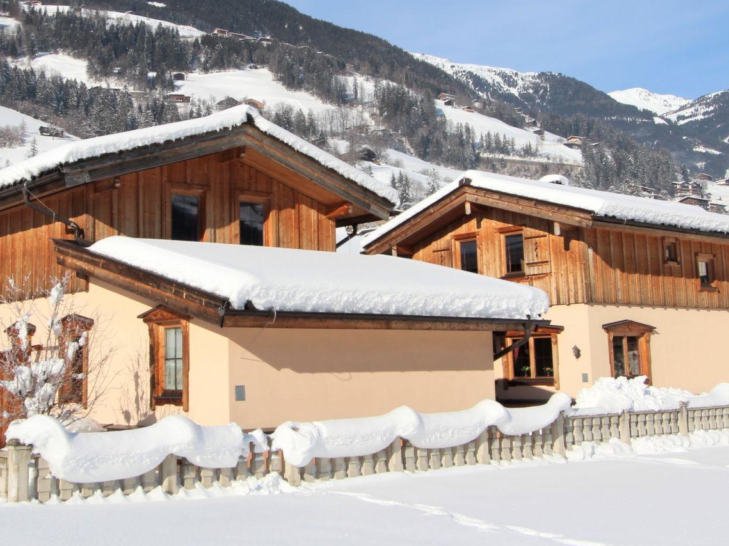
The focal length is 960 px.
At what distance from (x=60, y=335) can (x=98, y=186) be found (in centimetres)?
331

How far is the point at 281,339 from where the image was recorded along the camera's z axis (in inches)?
609

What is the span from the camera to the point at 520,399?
27003mm

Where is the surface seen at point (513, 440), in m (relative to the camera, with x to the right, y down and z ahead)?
(2.44, 2.75, 16.45)

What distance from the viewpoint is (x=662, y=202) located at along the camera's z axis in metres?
30.5

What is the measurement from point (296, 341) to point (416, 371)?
117 inches

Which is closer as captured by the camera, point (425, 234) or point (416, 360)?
point (416, 360)

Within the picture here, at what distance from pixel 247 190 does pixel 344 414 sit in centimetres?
684

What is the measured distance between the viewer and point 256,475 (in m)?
12.8

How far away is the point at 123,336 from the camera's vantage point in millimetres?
16839

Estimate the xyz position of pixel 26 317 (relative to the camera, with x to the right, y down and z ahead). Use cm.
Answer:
(-576, 77, 1609)

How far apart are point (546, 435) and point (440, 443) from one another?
9.77 ft

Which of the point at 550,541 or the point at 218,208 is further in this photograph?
the point at 218,208

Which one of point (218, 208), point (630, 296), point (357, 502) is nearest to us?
point (357, 502)

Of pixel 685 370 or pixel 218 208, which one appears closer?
pixel 218 208

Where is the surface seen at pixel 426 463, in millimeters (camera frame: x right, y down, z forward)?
(912, 2846, 14836)

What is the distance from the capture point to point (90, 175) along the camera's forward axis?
1780 centimetres

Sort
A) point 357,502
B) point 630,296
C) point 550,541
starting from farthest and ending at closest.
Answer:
1. point 630,296
2. point 357,502
3. point 550,541

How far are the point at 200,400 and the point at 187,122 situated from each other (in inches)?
264

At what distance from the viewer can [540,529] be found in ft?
33.9

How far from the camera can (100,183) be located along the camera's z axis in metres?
18.6

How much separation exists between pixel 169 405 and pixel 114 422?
5.74 feet

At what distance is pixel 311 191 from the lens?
2222 centimetres
